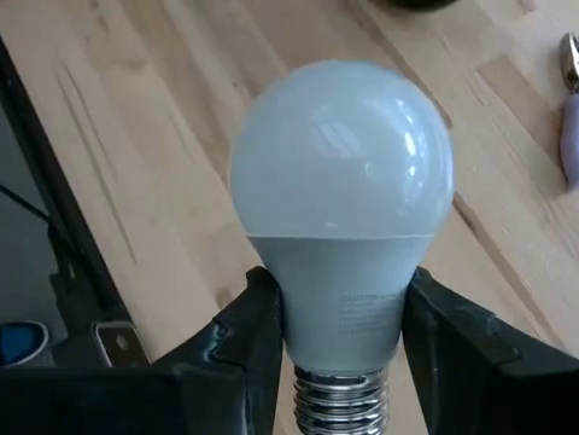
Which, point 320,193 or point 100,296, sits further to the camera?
point 100,296

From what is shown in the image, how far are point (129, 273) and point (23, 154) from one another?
0.129 meters

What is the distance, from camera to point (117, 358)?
23.2 cm

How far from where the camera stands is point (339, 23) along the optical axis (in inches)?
12.79

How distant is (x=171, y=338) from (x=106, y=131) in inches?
6.48

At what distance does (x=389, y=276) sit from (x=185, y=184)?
22.4 centimetres

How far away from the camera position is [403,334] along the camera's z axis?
0.312 feet

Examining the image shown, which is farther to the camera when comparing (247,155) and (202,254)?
(202,254)

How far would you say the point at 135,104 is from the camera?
0.308 meters

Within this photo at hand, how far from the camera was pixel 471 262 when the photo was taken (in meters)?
0.264

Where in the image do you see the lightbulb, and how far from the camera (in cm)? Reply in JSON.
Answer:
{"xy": [339, 193], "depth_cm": 8.3}

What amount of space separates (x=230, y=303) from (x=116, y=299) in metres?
0.209

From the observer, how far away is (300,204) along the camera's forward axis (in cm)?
8.6

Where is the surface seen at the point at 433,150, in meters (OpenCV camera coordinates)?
(0.033, -0.015, 0.087)

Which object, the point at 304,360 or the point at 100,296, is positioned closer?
the point at 304,360

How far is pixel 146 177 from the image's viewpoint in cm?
29.0

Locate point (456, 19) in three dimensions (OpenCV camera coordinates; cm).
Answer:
(14.1, -16.7, 32.3)

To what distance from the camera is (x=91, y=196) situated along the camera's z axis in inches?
11.30
